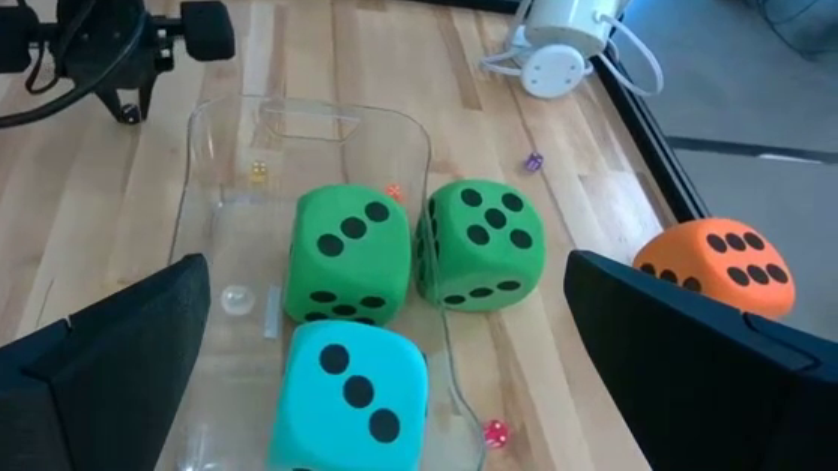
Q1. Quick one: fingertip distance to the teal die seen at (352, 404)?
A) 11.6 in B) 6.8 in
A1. B) 6.8 in

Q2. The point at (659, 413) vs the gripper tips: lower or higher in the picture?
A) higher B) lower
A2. B) lower

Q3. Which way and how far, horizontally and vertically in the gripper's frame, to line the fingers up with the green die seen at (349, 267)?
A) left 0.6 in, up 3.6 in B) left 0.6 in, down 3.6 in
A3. B) left 0.6 in, down 3.6 in

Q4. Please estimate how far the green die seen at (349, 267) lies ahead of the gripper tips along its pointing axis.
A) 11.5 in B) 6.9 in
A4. B) 6.9 in

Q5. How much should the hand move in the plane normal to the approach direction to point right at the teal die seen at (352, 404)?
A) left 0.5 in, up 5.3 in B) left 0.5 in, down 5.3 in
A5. B) left 0.5 in, down 5.3 in

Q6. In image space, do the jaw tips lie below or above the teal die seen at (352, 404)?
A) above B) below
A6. A) above

